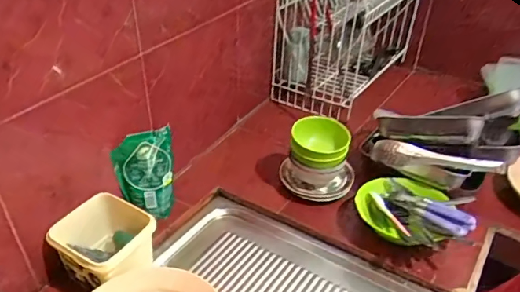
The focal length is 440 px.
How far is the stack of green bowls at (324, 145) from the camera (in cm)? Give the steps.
Edge pixels: (290, 141), (351, 141)
Real size ≈ 11.8 cm
Size in pixels = 351 − 290 = 61 px
Distance from the camera = focal length × real size / size in pixels = 440 × 11.8 / 61 = 85.1 cm
